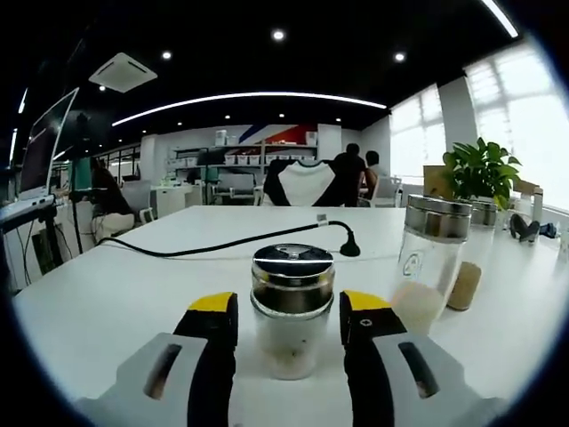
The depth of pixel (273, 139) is 4.76 m.
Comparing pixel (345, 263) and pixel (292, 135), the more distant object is pixel (292, 135).
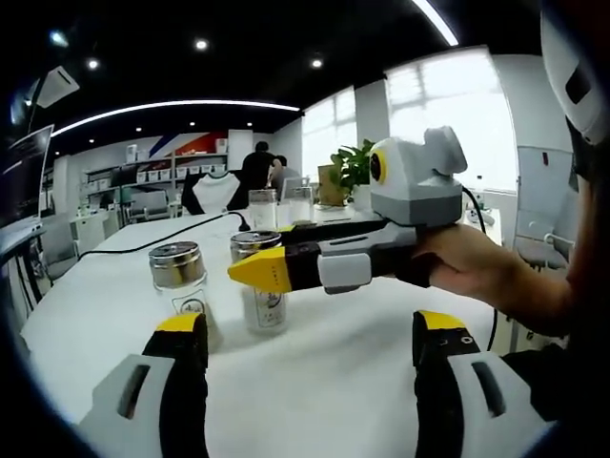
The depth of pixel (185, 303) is 0.12 m.
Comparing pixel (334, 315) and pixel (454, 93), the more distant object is pixel (454, 93).
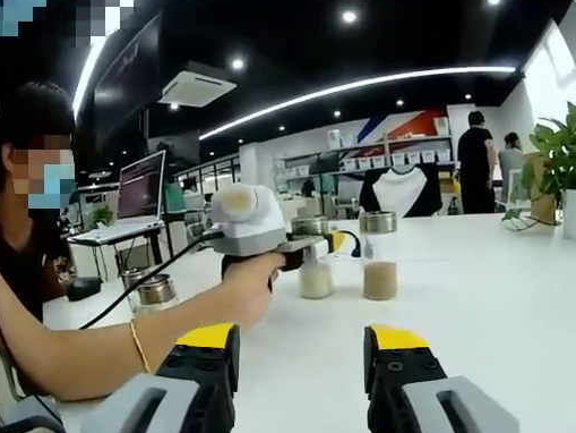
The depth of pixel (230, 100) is 4.06 m.
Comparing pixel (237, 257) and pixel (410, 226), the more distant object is pixel (410, 226).
